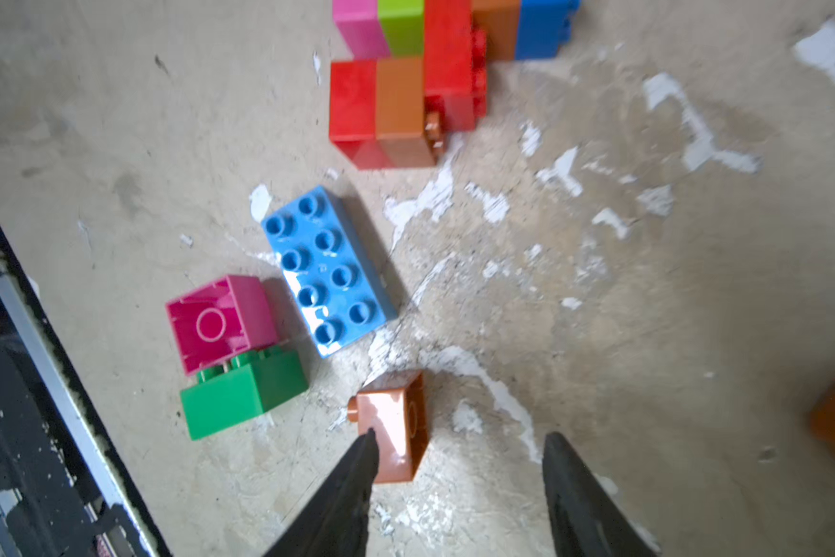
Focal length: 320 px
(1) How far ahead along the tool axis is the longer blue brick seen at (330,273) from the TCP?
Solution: 60 millimetres.
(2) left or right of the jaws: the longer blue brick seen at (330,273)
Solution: Left.
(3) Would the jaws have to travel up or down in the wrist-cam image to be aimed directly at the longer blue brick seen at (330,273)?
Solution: Up.
